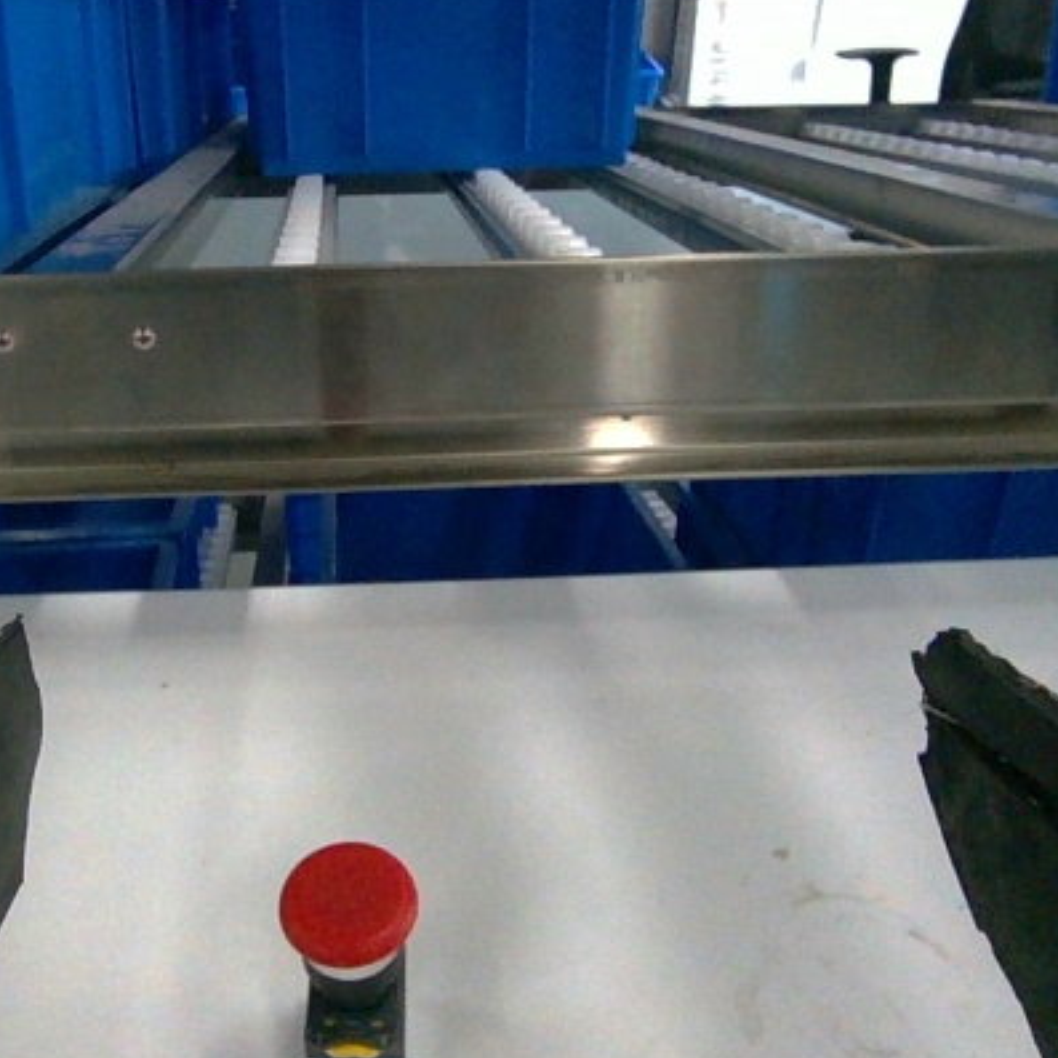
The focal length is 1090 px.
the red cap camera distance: 29.3 cm.
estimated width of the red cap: 3.7 cm.
